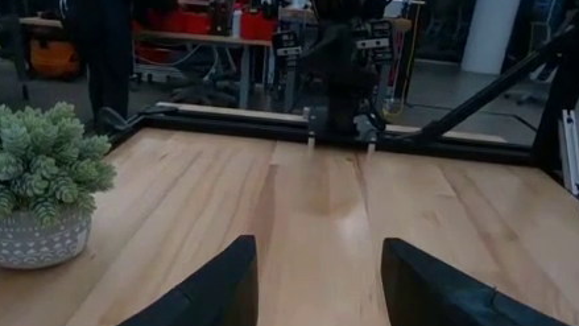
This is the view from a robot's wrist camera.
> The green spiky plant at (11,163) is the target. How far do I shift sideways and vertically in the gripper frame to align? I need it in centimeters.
22.5 centimeters to the left, 3.8 centimeters down
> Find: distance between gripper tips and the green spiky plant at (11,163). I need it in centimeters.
31.3 centimeters
